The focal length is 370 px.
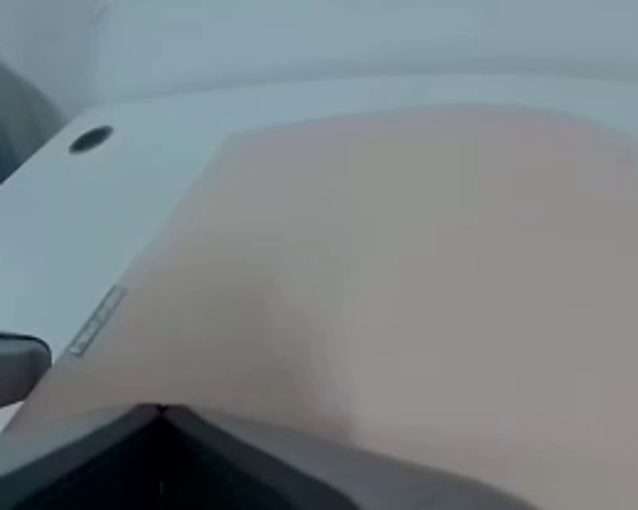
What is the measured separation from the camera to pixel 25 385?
129 millimetres

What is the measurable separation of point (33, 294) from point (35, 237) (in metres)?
0.08

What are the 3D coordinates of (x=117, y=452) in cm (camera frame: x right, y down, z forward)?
(-4.2, 4.7, 7.2)

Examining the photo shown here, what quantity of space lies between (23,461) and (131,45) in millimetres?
551

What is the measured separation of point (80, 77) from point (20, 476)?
0.65 metres

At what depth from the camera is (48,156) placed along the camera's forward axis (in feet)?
1.36

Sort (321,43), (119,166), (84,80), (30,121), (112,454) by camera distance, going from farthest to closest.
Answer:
(30,121)
(84,80)
(321,43)
(119,166)
(112,454)

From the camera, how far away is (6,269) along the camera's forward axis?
0.902 feet

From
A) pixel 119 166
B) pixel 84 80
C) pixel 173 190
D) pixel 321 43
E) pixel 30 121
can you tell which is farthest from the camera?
pixel 30 121

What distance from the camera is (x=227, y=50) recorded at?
42.8 centimetres

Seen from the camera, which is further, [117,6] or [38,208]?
[117,6]

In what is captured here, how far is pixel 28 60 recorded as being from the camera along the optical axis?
0.47 m

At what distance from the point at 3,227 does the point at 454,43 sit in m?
0.55

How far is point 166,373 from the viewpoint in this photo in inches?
4.94

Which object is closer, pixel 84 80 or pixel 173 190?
pixel 173 190

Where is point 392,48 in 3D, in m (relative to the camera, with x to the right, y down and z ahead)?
(0.094, -0.223, 0.399)

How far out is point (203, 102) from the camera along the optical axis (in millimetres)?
440

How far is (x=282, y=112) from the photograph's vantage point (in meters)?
0.39

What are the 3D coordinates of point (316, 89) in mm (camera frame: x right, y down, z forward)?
(5, -187, 415)

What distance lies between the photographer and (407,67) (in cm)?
41.2

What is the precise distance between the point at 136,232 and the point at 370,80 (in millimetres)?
310

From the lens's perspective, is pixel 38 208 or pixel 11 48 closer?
pixel 38 208

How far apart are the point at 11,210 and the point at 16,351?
334mm
